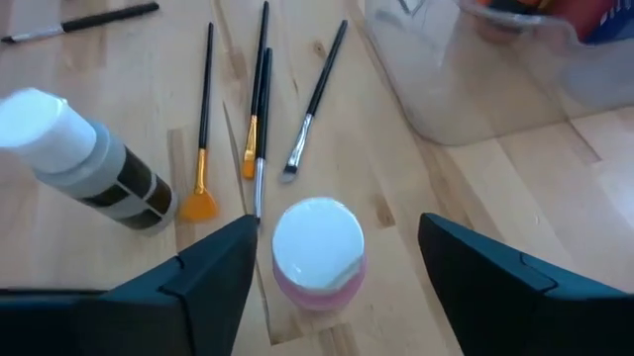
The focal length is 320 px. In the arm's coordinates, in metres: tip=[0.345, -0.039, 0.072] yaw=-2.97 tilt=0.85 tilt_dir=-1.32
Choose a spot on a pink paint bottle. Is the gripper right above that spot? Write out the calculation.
Pink paint bottle: at (317, 251)
Where the gripper would land: (346, 230)
Offset right in the picture ≈ -0.008 m
Offset up in the picture ≈ -0.011 m
Picture right, in the arm's axes = (cos(yaw), sin(yaw)) = (cos(-2.97), sin(-2.97)) = (-0.985, -0.171)
Picture up, in the arm's axes = (-sin(yaw), cos(yaw)) = (0.171, -0.985)
Move = offset right * picture right + offset up * picture up = -0.008 * (-0.985, -0.171) + (-0.011) * (0.171, -0.985) = (0.006, 0.012) m
New position = tip + move = (0.345, -0.039) + (0.006, 0.012) = (0.351, -0.027) m
Length of the move = sqrt(0.006^2 + 0.012^2) = 0.013 m
Lined up (within 0.02 m)? 0.013 < 0.02, so yes
